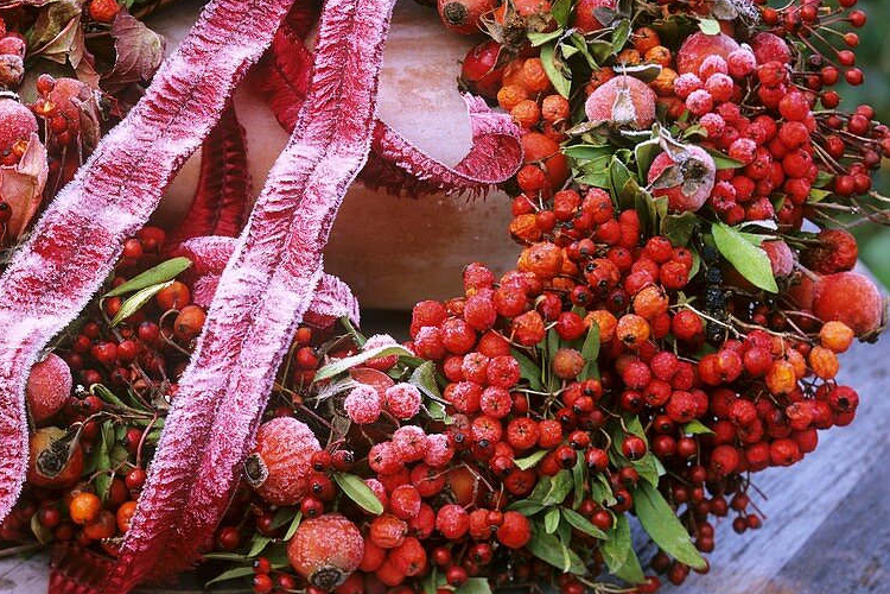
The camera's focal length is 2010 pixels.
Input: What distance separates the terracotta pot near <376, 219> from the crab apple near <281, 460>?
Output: Straight-line distance, the terracotta pot near <376, 219> to the crab apple near <281, 460>: 0.101 m.
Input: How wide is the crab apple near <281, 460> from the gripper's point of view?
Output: The physical width of the crab apple near <281, 460> comes out to 0.018 m.
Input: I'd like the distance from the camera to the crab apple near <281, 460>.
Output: The range from the camera to the crab apple near <281, 460> is 0.533 m.
